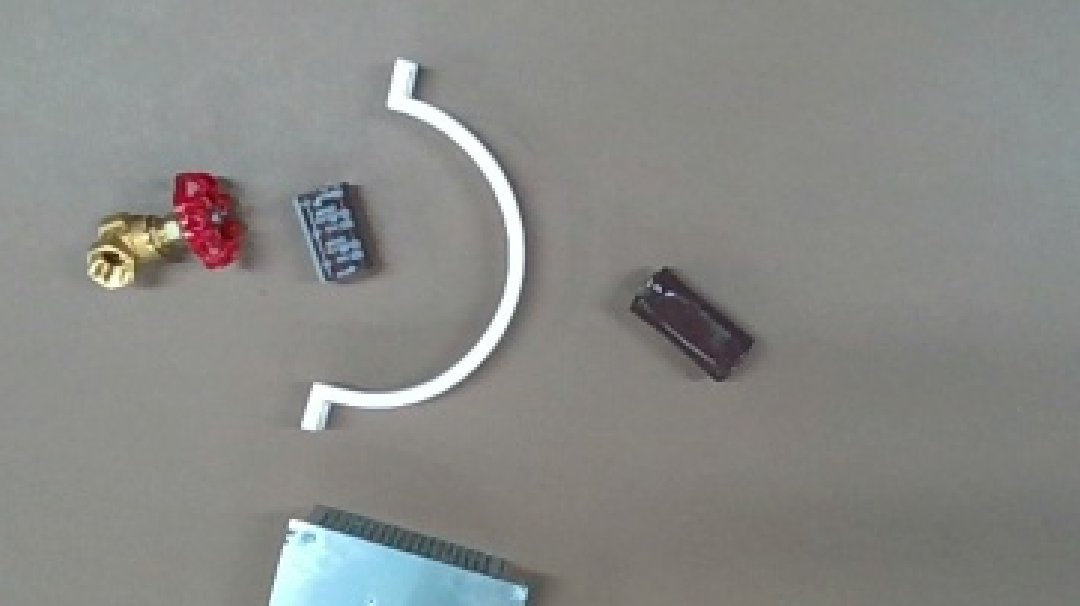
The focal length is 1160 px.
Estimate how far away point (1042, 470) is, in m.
0.619
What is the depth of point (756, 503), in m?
0.629
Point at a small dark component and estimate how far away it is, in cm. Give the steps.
Pixel: (666, 303)
Edges: (644, 284), (738, 363)
Size in the image = √((738 − 644)² + (363 − 284)²) = 123 px
Actual size ≈ 6.3 cm
Distance from the camera = focal length × actual size / size in the image = 1160 × 6.3 / 123 = 59.4 cm
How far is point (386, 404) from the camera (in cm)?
61.0
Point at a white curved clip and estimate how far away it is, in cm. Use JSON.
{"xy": [404, 100], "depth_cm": 58.8}
